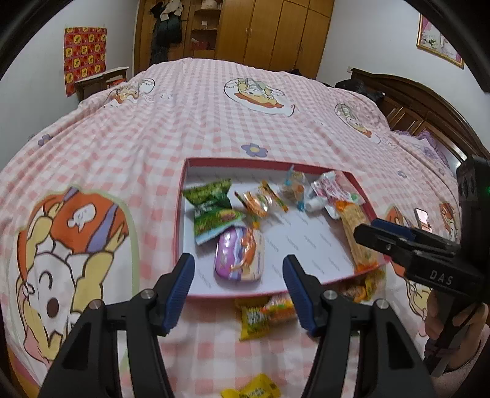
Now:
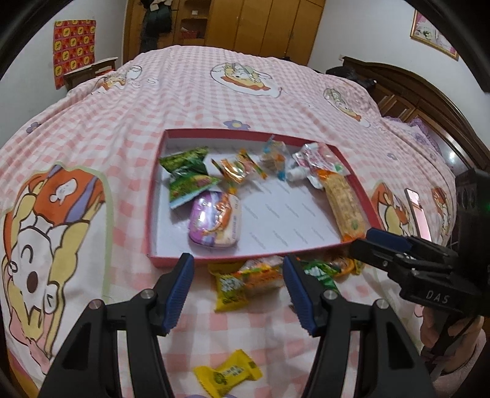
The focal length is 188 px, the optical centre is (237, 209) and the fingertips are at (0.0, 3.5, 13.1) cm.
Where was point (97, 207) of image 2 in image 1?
[120, 238]
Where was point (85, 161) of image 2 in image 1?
[102, 185]
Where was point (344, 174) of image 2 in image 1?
[359, 203]
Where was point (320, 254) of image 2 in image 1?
[335, 285]
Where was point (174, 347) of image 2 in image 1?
[202, 372]
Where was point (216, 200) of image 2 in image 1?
[241, 235]
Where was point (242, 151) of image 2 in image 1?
[263, 182]
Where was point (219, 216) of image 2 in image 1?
[244, 252]
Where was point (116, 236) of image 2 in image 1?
[142, 269]
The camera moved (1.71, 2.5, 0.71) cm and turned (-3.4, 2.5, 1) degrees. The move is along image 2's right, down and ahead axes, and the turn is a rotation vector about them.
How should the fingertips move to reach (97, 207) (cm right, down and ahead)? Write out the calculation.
Match in image 1: (120, 238)
Lens distortion: too large to triangulate
Estimated depth ~ 15.5 cm
Right of the camera ~ -14.5 cm
Down from the camera ~ -0.3 cm
Offset = (right, down, depth) - fingertips = (-14.5, -0.3, 15.5) - (0.0, 3.5, 13.1) = (-14.5, -3.8, 2.4) cm
If I closed now, would that point be between the fingertips? no
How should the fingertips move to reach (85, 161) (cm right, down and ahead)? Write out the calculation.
Match in image 1: (102, 185)
Lens distortion: too large to triangulate
Estimated depth ~ 19.6 cm
Right of the camera ~ -21.7 cm
Down from the camera ~ -6.9 cm
Offset = (right, down, depth) - fingertips = (-21.7, -6.9, 19.6) - (0.0, 3.5, 13.1) = (-21.7, -10.4, 6.5) cm
If I closed now, would that point be between the fingertips? no
